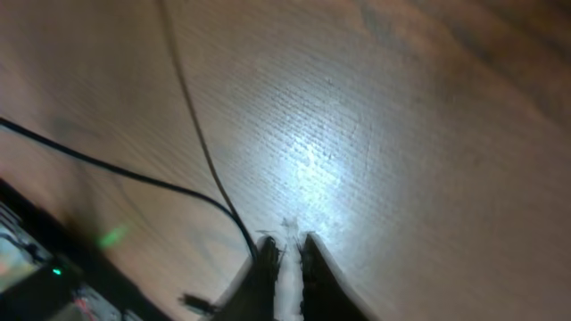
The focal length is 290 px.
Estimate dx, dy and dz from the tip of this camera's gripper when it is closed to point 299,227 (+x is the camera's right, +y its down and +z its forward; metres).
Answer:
(0.013, 0.017, 0.124)

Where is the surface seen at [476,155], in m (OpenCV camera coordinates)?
(0.102, -0.002, 0.151)

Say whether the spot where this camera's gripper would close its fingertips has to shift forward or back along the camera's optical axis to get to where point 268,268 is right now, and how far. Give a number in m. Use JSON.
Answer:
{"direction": "back", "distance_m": 0.024}

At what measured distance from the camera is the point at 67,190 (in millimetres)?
350

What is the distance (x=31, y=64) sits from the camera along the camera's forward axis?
0.287 metres

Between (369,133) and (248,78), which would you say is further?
(248,78)

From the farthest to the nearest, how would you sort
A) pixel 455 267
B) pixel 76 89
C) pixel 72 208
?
pixel 72 208 → pixel 76 89 → pixel 455 267

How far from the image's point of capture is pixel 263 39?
0.584ft

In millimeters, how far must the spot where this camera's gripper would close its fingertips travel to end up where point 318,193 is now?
110

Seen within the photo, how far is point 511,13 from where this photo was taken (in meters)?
0.126

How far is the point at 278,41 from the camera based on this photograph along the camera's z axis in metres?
0.174

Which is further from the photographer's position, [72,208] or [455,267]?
[72,208]

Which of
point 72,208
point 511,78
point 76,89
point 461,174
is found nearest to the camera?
point 511,78

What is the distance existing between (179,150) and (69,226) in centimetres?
26.2

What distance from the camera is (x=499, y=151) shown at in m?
0.146

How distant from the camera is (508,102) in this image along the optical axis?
0.138m

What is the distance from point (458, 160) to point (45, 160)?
42.7 cm

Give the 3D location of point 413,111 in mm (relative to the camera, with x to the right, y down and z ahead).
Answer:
(71, -26, 157)

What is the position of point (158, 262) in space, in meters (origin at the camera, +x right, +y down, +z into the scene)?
(-0.139, 0.115, 0.320)

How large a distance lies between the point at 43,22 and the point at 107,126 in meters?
0.105

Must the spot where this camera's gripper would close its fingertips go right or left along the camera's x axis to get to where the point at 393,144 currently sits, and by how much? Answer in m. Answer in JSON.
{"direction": "right", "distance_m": 0.064}

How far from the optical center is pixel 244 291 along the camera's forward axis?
0.203ft

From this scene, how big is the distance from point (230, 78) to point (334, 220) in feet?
0.400

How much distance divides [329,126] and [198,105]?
0.334ft

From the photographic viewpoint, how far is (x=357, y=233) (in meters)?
0.199

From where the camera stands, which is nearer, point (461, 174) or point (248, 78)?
point (461, 174)

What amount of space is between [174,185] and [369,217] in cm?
17.1
